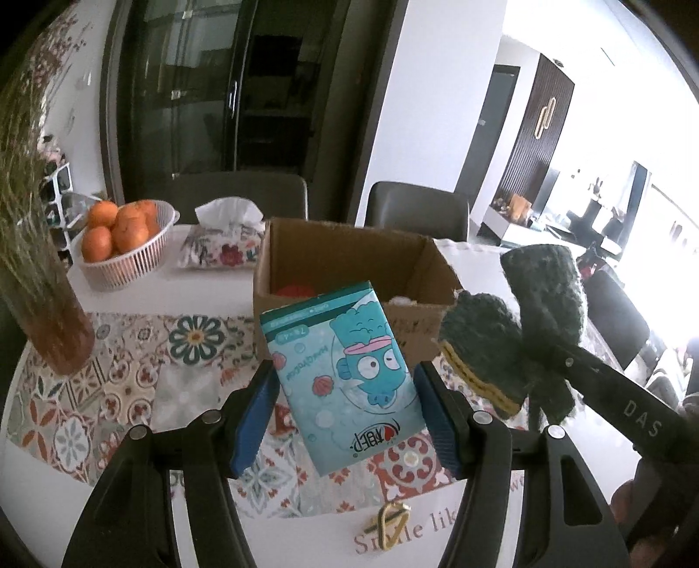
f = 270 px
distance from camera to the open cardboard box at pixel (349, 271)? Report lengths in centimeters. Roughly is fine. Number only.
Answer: 41
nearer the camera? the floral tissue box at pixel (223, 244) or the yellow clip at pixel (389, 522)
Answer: yellow clip
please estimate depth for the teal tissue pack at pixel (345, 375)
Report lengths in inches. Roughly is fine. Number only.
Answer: 4
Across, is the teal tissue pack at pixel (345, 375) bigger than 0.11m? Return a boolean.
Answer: False
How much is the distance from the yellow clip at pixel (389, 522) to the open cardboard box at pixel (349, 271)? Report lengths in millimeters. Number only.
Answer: 343
